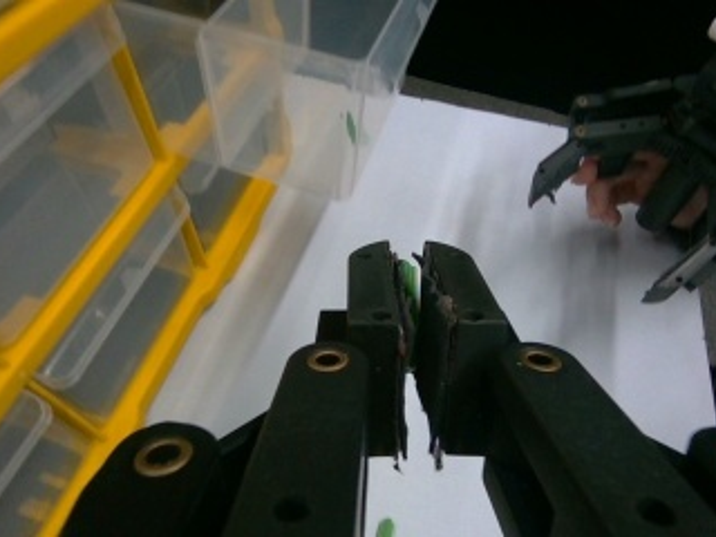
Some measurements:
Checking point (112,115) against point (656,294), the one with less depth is point (112,115).
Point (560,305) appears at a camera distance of 13.9 inches.
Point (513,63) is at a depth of 49.8 inches.
